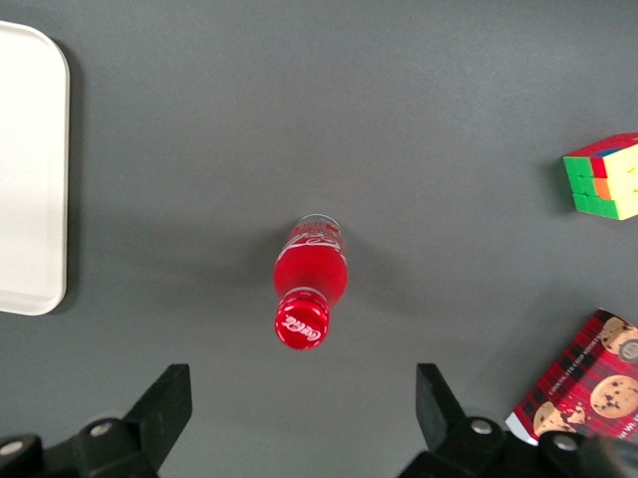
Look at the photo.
Operator: Give the sideways direction in the photo in which the red cookie box near (585, 393) must be moved to align with the gripper.
Robot: left
Operator: Would translating the gripper in the image's +x direction increase its horizontal distance from the tray near (34, 77)?
Robot: Yes.
Operator: Does a forward move of 50 cm take the gripper's fingertips past the tray near (34, 77)?
Robot: Yes.
